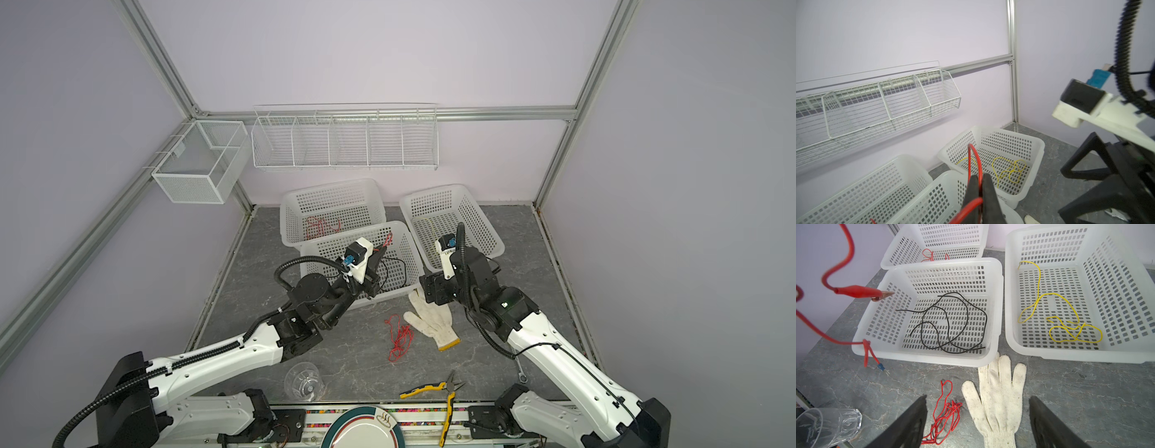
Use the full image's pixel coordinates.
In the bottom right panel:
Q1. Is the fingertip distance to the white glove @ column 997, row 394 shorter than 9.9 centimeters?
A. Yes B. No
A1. B. No

